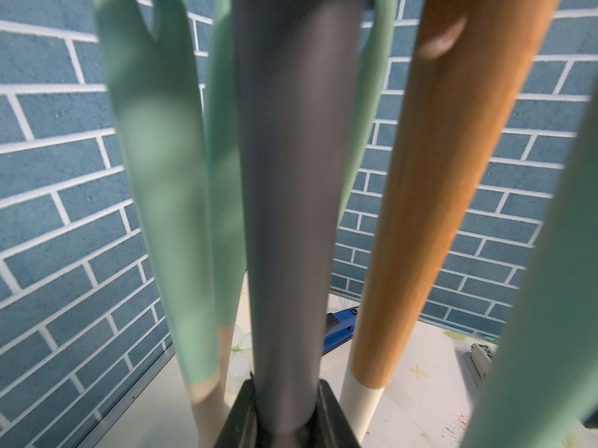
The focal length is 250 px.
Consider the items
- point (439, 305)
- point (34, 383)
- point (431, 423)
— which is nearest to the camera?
point (34, 383)

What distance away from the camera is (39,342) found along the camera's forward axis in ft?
0.777

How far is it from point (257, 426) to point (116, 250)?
0.322m

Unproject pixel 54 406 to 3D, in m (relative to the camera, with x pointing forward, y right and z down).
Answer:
(0.259, -0.282, 0.196)

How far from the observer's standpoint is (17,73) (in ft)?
0.646

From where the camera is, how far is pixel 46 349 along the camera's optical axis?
0.800ft

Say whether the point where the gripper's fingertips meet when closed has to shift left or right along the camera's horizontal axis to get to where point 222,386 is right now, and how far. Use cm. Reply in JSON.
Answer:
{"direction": "left", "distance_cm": 2.4}

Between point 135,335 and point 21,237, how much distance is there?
0.198m

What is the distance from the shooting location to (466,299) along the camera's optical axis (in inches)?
20.60

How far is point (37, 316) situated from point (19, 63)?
0.216 meters

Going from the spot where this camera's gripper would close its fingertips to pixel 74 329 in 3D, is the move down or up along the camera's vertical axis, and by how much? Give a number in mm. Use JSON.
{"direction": "down", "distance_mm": 58}

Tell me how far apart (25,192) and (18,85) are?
3.22 inches

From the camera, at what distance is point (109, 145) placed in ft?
0.894

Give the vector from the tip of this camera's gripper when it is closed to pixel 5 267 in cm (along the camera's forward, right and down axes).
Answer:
(11.3, -25.6, -2.1)

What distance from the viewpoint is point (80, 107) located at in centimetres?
24.1

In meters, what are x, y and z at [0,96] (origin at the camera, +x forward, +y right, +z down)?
(0.189, -0.235, -0.095)

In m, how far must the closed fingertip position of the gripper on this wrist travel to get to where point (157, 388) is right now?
0.388

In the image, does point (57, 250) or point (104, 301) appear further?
point (104, 301)

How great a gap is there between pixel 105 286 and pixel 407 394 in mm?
450

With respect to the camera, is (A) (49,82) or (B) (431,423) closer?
(A) (49,82)

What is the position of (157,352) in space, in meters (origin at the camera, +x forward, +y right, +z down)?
(0.398, -0.240, 0.203)

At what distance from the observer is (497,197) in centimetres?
43.9

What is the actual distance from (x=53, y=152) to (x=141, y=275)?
0.176 meters

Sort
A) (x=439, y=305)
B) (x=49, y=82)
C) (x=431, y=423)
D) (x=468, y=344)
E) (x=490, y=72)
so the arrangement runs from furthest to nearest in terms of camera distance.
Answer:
(x=439, y=305), (x=468, y=344), (x=431, y=423), (x=49, y=82), (x=490, y=72)

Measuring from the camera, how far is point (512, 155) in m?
0.411

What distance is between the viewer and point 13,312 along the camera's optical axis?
0.214m

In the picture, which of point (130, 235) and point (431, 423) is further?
point (431, 423)
